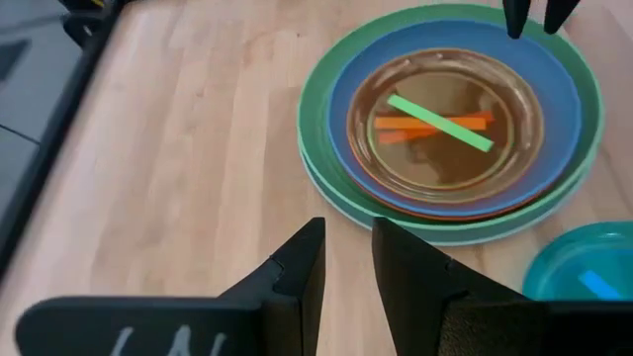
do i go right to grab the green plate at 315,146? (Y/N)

N

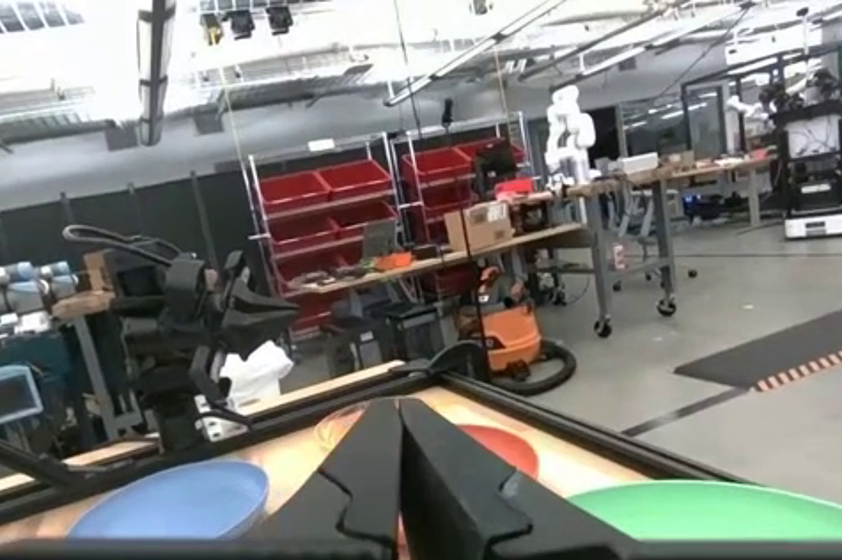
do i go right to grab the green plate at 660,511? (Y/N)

Y

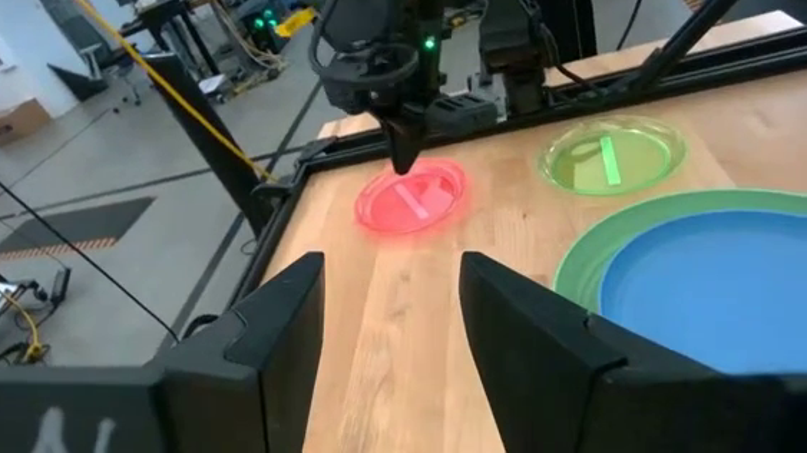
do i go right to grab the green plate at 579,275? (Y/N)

Y

